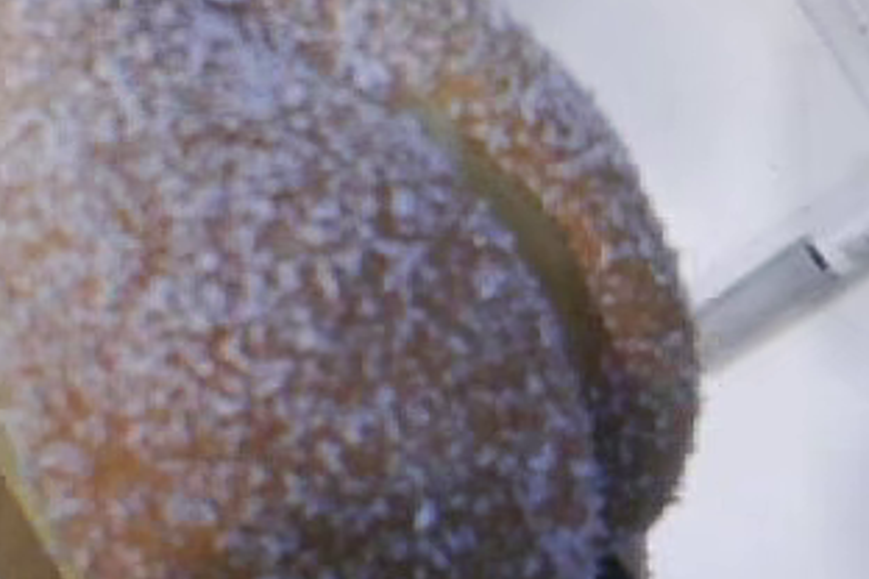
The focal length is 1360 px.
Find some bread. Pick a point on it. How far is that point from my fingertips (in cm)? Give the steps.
Where the fingertips would meet: pixel (353, 575), depth ≈ 12.1 cm
Bread: pixel (302, 279), depth ≈ 8.5 cm
Forward = object depth − fingertip depth = 8.5 − 12.1 = -3.6 cm
Right of the fingertips ≈ -0.3 cm
Down from the fingertips ≈ -2.6 cm
Distance = √(forward² + right² + down²) = √((-3.6)² + (-0.3)² + (-2.6)²) = 4.5 cm
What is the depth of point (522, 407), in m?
0.09
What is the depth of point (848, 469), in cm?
30.3
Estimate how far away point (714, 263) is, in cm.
32.7
